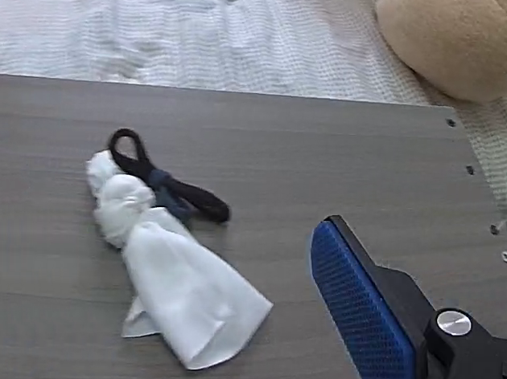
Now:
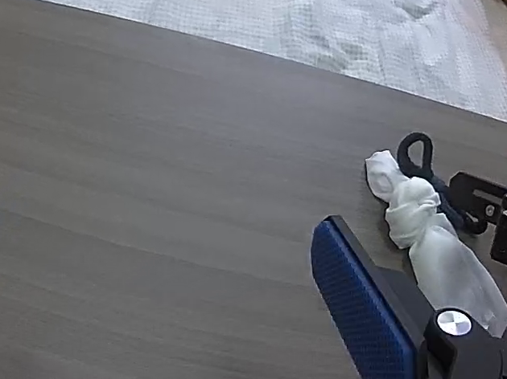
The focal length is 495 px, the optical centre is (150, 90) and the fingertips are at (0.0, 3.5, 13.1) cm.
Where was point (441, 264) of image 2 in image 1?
[148, 262]
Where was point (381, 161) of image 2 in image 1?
[96, 162]
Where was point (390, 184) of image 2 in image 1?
[99, 183]
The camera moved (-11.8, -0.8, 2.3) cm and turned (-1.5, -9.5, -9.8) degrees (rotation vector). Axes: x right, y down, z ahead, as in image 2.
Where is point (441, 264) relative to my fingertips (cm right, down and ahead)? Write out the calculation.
In image 1: (148, 262)
Lens distortion: too large to triangulate
Depth ≈ 19.6 cm
Right of the camera ≈ 13.9 cm
Down from the camera ≈ 8.3 cm
Offset = (right, down, depth) - fingertips = (13.9, 8.3, 19.6) - (0.0, 3.5, 13.1) = (13.9, 4.8, 6.5) cm
Is that point where the fingertips would close? no
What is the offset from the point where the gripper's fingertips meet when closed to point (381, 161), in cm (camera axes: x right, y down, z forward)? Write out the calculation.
In image 1: (96, 162)
Lens distortion: too large to triangulate
Depth ≈ 24.9 cm
Right of the camera ≈ 12.7 cm
Down from the camera ≈ 3.9 cm
Offset = (right, down, depth) - fingertips = (12.7, 3.9, 24.9) - (0.0, 3.5, 13.1) = (12.7, 0.4, 11.8) cm
Is that point where the fingertips would close? no
